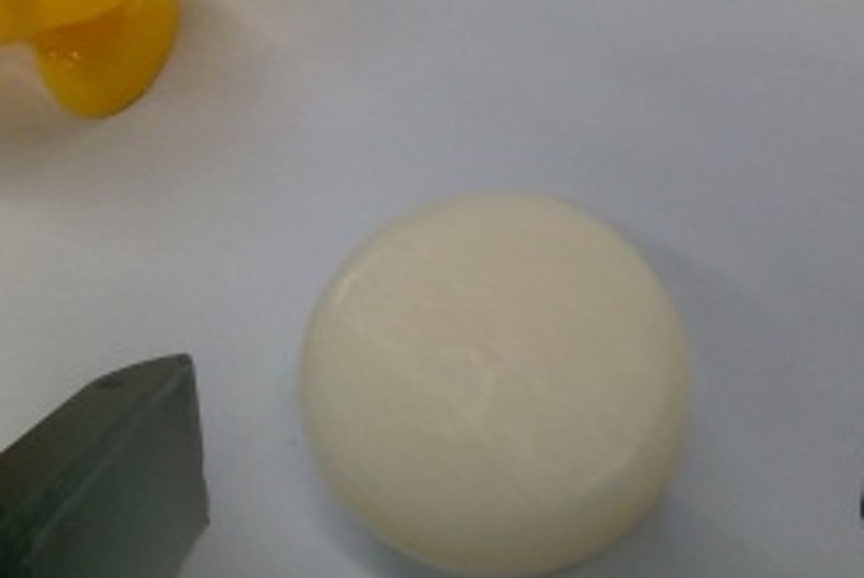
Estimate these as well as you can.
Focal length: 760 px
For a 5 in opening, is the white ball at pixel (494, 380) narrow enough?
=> Yes
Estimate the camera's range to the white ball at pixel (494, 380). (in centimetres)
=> 12.4 cm
